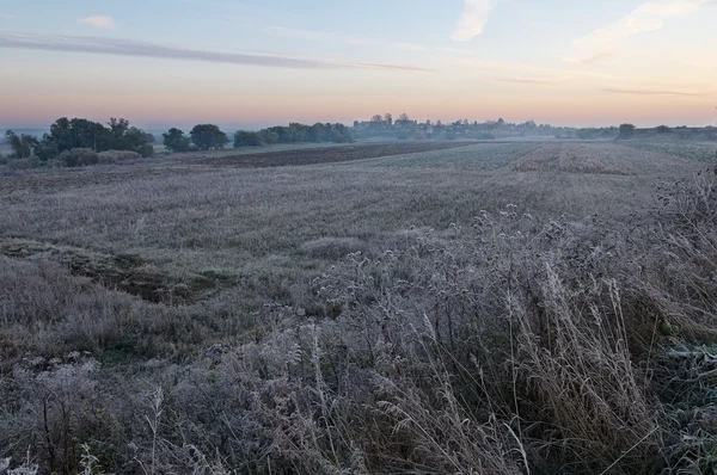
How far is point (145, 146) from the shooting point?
78.1 m

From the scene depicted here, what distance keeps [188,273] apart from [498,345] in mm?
9193

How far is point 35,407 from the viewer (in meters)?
3.72

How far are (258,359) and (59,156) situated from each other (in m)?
73.9

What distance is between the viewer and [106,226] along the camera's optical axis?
17.6 meters

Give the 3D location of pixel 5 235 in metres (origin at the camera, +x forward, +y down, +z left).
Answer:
(16.22, -0.06, 11.96)

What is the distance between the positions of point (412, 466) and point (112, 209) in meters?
22.4

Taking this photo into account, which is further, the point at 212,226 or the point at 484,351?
the point at 212,226

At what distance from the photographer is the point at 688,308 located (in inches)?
140

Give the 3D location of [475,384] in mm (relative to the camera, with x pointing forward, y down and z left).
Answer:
(3250, 1001, -791)

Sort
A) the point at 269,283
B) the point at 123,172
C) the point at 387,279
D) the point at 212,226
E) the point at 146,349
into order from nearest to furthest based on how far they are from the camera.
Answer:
the point at 387,279
the point at 146,349
the point at 269,283
the point at 212,226
the point at 123,172

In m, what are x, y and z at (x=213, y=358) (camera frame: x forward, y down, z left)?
(5.36, 1.36, 1.62)

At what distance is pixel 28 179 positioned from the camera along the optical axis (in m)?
39.2

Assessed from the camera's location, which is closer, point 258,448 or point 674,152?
point 258,448

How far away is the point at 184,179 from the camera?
36812 mm

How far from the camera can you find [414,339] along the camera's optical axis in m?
3.58

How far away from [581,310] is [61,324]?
7.67m

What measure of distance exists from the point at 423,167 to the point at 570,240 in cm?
4151

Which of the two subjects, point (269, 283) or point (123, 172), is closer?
point (269, 283)

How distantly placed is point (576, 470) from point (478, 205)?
1848 cm

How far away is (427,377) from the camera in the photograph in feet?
10.3

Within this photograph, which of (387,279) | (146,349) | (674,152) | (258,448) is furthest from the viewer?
(674,152)

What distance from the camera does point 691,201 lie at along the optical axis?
5.94 metres
